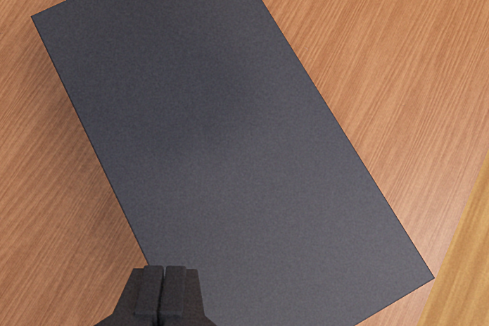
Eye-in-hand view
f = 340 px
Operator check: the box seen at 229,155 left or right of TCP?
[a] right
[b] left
a
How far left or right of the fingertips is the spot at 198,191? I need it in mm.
right by 7mm
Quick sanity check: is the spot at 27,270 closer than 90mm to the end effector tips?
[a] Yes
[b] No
b
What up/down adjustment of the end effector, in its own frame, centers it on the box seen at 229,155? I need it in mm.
up by 7mm
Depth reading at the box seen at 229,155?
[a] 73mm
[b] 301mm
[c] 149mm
c
